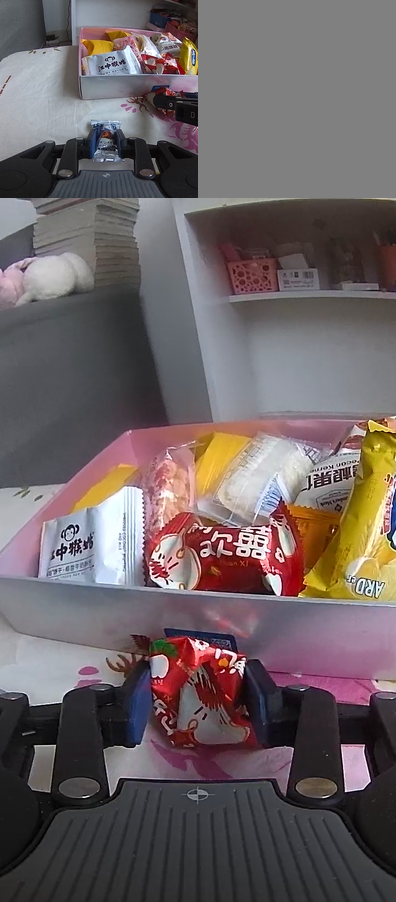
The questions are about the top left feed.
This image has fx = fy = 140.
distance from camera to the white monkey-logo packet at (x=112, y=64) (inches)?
About 7.7 inches

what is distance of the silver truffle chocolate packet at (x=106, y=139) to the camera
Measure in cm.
About 13.4 centimeters

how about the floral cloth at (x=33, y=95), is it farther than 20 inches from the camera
No

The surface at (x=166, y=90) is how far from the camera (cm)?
About 18.4 centimeters

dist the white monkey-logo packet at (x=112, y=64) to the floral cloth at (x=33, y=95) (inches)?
About 5.3 inches

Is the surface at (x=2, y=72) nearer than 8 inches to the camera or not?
No

